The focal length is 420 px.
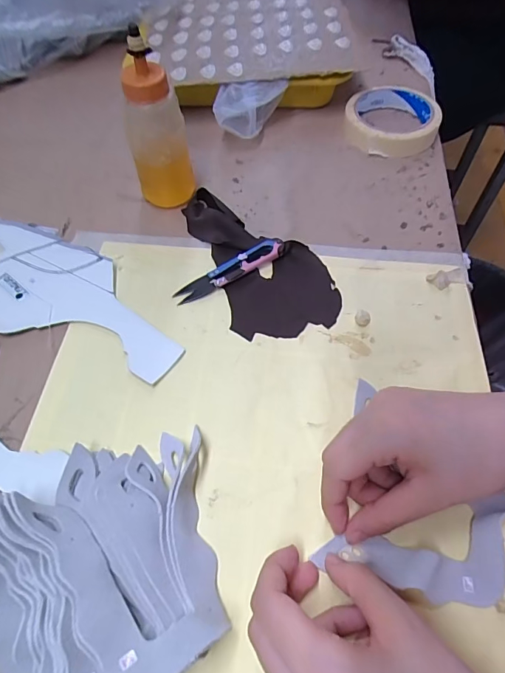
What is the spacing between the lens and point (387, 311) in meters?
0.331

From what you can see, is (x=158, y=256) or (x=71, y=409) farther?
(x=158, y=256)

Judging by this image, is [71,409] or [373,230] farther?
[373,230]

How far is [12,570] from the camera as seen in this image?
219 mm

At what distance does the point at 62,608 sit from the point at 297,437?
6.23 inches

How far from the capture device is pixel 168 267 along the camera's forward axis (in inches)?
13.94

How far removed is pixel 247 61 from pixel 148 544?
46.0 centimetres

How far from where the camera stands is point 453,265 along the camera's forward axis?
35.4 cm

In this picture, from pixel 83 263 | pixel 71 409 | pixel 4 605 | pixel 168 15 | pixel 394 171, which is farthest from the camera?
pixel 168 15

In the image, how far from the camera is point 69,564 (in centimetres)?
21.5

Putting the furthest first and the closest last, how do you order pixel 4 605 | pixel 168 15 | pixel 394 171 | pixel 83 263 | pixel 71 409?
1. pixel 168 15
2. pixel 394 171
3. pixel 83 263
4. pixel 71 409
5. pixel 4 605

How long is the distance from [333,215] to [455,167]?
1.194 m

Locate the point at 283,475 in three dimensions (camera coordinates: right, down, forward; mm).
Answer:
(20, 89, 267)

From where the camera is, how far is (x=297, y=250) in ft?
1.160

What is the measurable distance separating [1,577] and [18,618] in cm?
2.3

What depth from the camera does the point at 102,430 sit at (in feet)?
0.937

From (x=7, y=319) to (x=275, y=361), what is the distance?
0.692ft

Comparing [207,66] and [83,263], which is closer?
[83,263]

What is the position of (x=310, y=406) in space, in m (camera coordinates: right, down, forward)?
(0.040, 0.049, 0.291)

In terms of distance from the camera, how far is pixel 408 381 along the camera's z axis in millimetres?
301

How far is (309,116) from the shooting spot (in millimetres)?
472

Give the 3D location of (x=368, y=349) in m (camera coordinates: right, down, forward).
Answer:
(0.087, 0.010, 0.314)

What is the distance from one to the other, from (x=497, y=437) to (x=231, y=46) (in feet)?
1.547
